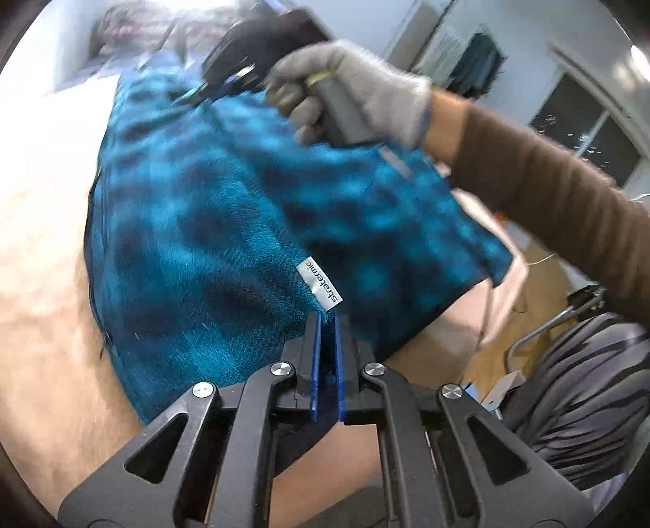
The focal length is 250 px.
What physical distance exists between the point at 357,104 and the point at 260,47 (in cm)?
9.4

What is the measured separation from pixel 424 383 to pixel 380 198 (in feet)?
0.64

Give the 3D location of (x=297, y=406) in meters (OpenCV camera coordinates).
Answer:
(-0.009, 0.044, 0.065)

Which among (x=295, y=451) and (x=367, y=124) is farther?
(x=367, y=124)

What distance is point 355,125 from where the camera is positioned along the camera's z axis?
15.0 centimetres

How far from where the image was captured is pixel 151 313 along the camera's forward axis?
0.370ft

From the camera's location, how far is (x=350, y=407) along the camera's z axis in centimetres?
6.6

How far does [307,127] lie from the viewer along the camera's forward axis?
16.6 cm

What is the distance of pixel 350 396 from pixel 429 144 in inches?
6.29

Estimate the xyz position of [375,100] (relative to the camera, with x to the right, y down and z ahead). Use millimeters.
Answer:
(33, -107, 144)

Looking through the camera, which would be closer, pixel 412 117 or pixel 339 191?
pixel 412 117

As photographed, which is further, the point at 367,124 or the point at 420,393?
the point at 367,124

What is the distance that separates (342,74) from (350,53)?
0.02 m

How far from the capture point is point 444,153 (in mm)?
153

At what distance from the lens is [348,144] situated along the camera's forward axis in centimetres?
15.3

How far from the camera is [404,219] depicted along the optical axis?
26.4 cm

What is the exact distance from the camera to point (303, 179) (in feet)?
0.81
